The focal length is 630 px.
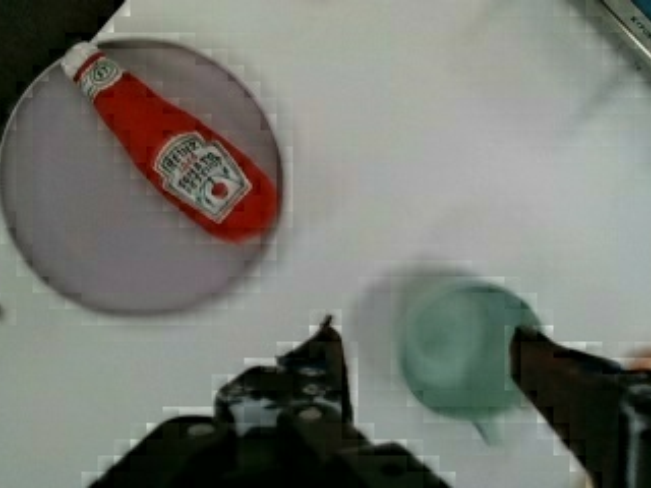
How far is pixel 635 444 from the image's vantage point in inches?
4.79

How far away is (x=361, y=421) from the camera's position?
545mm

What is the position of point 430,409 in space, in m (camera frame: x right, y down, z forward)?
(0.090, 0.142, 0.542)

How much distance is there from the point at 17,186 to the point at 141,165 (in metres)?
0.108

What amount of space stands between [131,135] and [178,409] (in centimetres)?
23.0

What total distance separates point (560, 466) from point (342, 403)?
20.07 inches

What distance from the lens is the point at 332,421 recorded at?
10.8cm

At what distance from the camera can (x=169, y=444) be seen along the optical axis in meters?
0.099

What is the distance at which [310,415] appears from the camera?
0.357 feet

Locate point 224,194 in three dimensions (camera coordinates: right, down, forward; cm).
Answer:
(-7.7, -3.8, 47.5)

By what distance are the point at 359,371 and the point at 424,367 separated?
56 millimetres

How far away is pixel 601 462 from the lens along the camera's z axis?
0.443ft

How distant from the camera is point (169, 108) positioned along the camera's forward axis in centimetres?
48.6

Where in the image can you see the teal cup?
[454,344]

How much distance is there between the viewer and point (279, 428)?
0.354ft
